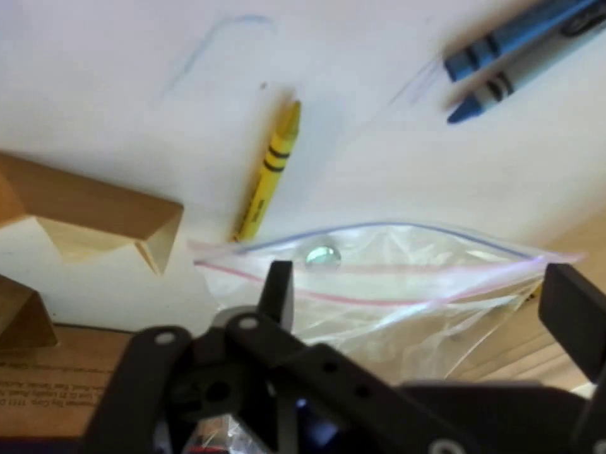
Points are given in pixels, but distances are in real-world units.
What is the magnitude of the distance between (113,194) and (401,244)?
13.2cm

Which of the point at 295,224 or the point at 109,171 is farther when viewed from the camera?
the point at 295,224

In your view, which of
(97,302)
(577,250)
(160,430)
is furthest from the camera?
(577,250)

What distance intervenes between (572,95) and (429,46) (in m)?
0.07

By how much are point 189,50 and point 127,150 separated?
1.68 inches

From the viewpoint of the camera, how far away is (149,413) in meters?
0.09

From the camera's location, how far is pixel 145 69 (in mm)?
133

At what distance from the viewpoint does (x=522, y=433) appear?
0.08m

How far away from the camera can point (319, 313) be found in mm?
260

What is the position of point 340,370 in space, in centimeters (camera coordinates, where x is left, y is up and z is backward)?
(-0.7, -2.8, -9.0)

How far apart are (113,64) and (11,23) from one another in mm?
24

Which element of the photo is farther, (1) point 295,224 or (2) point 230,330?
(1) point 295,224

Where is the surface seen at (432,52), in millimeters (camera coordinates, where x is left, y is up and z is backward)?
(-41, 55, -144)

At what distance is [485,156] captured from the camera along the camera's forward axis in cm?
18.9

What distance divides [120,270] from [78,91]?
93 mm

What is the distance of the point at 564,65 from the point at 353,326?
0.579 ft

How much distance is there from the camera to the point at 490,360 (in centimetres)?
30.0

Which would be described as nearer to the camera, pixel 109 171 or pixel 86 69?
pixel 86 69

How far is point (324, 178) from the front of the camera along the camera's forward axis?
183 mm

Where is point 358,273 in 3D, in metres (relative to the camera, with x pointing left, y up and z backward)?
(-0.029, -0.024, -0.239)

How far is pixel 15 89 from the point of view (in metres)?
0.13

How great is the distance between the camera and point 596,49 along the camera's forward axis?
15.4 cm

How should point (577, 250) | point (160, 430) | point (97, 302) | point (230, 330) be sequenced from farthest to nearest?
1. point (577, 250)
2. point (97, 302)
3. point (230, 330)
4. point (160, 430)
